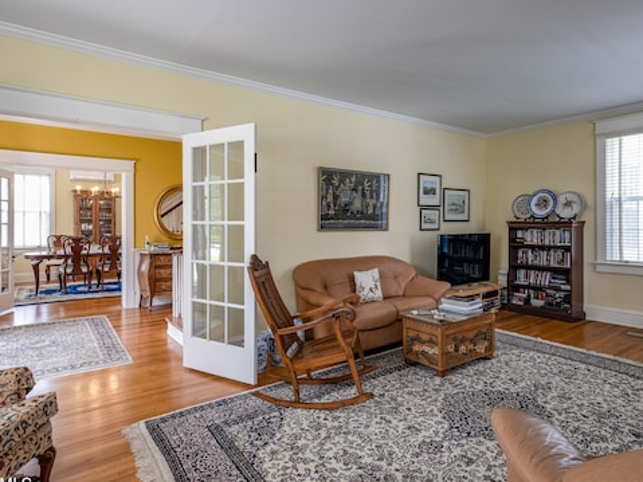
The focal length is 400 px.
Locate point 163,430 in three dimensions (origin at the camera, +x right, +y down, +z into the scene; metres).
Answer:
(-0.96, 1.15, 2.54)

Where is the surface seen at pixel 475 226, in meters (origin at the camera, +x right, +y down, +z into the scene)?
(2.47, -0.24, 6.21)

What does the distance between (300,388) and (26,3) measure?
3.19 metres

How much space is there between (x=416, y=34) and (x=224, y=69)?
68.4 inches

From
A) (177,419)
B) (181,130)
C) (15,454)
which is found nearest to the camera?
(15,454)

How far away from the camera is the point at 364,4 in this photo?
2.48 metres

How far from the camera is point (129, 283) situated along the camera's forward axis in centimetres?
619

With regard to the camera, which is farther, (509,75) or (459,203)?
(459,203)

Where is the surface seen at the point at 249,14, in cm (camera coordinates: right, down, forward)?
(-48, -152, 263)

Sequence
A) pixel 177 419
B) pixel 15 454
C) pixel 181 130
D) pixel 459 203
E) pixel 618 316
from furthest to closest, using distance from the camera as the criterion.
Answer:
pixel 459 203
pixel 618 316
pixel 181 130
pixel 177 419
pixel 15 454

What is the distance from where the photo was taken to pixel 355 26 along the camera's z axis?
9.06 feet

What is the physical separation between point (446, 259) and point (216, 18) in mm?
3935

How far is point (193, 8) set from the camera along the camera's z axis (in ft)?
8.43

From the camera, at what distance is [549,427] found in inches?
48.3

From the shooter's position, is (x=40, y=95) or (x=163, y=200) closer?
(x=40, y=95)

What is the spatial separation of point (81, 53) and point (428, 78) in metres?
2.98

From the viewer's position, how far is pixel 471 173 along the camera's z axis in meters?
6.06

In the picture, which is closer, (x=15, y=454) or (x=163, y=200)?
(x=15, y=454)

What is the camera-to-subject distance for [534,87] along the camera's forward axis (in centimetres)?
396

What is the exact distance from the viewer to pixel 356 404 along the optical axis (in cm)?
279

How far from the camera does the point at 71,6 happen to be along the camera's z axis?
2.55 m

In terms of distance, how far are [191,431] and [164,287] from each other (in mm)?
3927

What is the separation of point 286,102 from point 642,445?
13.0ft
